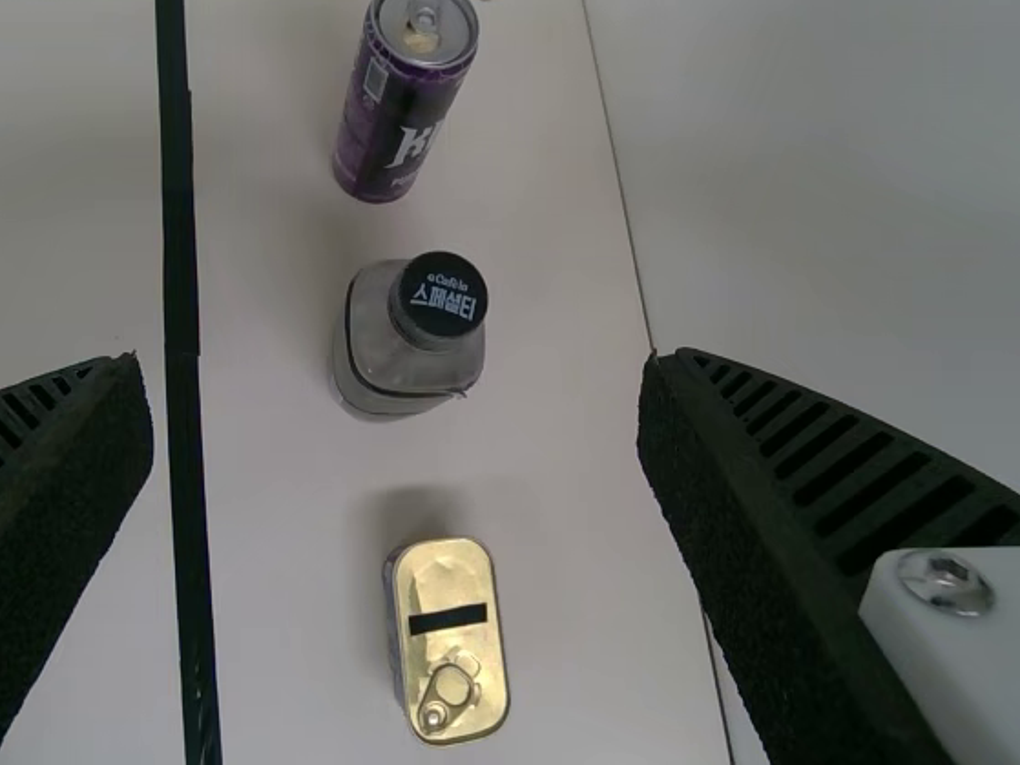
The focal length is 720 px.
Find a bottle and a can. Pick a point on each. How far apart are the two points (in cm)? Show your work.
Bottle: at (411, 335), depth ≈ 29.8 cm
Can: at (418, 44), depth ≈ 34.6 cm
Difference across the image ≈ 14.0 cm
Depth difference = 34.6 - 29.8 = 4.8 cm
Straight-line distance = sqrt(difference across the image^2 + depth difference^2) = sqrt(14.0^2 + 4.8^2) = 14.8 cm
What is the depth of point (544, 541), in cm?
44.9
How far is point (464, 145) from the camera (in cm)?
51.1
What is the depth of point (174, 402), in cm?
41.3
